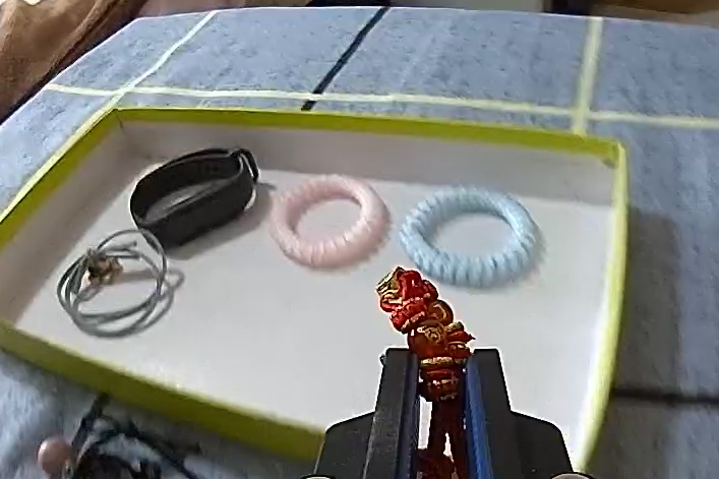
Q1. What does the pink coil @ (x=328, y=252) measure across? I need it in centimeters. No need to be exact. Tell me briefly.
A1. From the image, the width of the pink coil @ (x=328, y=252) is estimated at 5 centimeters.

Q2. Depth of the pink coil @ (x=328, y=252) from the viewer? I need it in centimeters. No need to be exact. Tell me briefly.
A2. The depth of the pink coil @ (x=328, y=252) is 25 centimeters.

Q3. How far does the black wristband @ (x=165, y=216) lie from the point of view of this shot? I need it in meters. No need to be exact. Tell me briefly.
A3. The distance between the lens and the black wristband @ (x=165, y=216) is 0.27 meters.

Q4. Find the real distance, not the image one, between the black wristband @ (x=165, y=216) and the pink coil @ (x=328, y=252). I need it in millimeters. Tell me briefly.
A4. distance from the black wristband @ (x=165, y=216) to the pink coil @ (x=328, y=252) is roughly 81 millimeters

